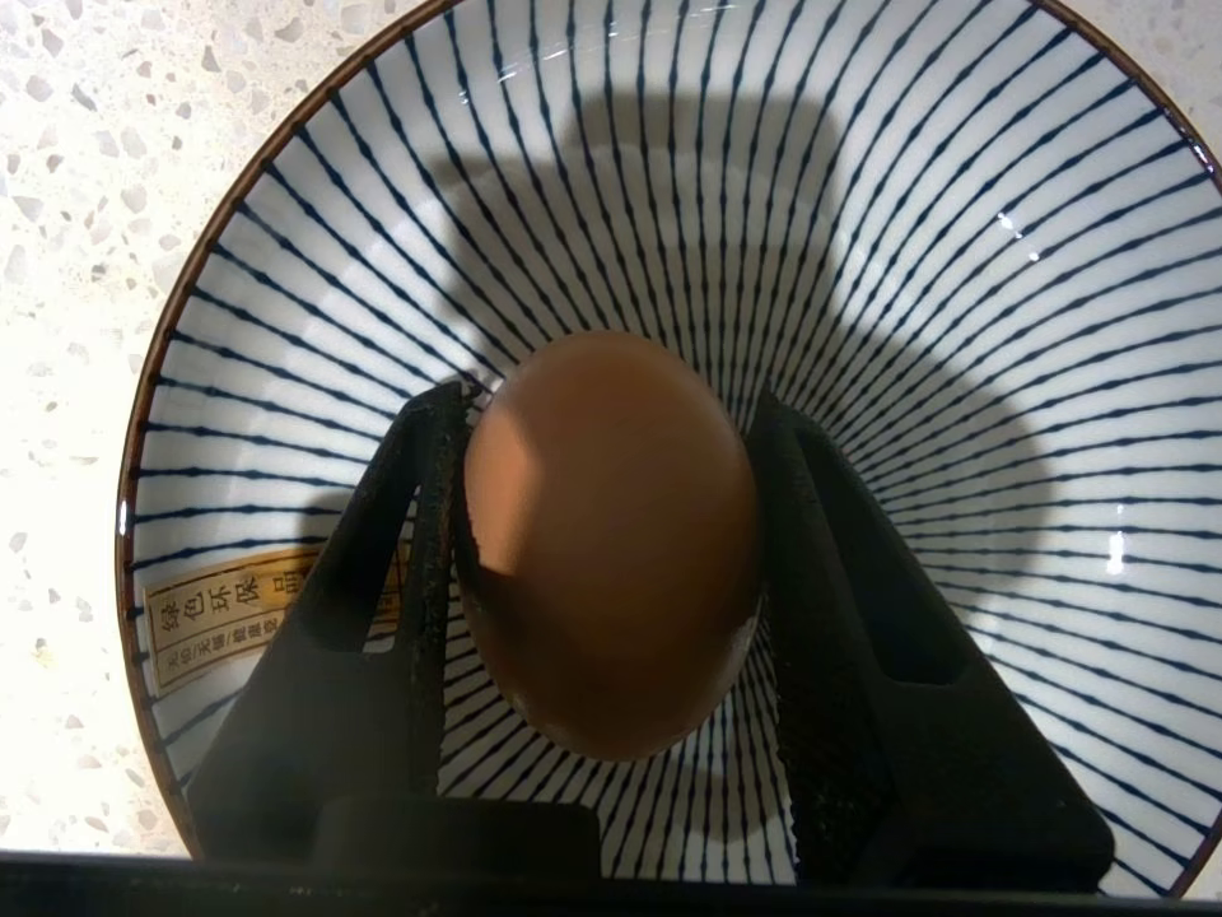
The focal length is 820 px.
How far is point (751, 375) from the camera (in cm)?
15.0
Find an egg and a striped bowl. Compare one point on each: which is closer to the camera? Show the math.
Egg: pixel (610, 541), depth ≈ 10.2 cm
Striped bowl: pixel (987, 256), depth ≈ 14.5 cm
Comparison: 10.2 < 14.5
Closer to the camera: egg
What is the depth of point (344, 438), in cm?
13.6
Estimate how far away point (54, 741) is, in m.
0.14
